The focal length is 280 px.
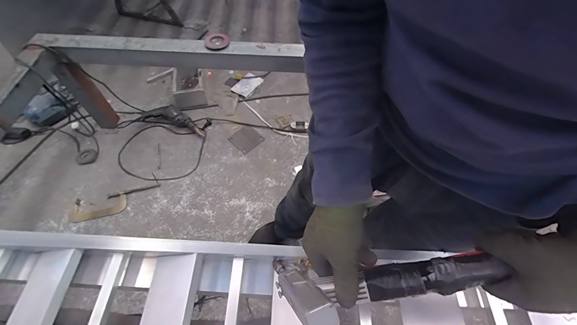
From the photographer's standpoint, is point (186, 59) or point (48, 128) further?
point (48, 128)

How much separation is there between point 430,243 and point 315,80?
40.0 centimetres

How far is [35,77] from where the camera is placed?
102.6cm

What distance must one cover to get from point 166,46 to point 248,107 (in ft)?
1.855

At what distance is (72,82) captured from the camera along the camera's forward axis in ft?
3.922

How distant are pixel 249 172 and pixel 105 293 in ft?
2.793

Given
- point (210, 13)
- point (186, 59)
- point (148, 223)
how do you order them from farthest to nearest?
1. point (210, 13)
2. point (148, 223)
3. point (186, 59)

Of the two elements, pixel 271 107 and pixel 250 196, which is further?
pixel 271 107

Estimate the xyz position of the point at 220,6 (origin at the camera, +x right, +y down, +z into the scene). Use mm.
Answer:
(-508, -1161, 2067)

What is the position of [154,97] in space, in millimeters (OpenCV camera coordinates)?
(-763, -369, 1585)

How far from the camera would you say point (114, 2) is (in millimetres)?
1983

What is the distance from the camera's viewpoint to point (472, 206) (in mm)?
411

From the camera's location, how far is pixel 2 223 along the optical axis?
4.060 feet

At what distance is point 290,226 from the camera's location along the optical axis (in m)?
1.005

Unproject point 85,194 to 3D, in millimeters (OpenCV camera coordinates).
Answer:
(-918, 143, 1259)

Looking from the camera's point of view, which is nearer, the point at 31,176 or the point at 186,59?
the point at 186,59

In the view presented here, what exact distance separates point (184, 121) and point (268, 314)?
0.978m

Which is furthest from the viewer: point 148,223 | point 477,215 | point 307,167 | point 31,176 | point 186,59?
point 31,176

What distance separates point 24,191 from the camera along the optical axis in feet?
4.098

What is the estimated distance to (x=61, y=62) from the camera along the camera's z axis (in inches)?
43.21

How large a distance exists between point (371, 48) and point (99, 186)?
1376 mm

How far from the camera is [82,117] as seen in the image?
151.4cm

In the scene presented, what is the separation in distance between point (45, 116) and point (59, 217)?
1.953 feet
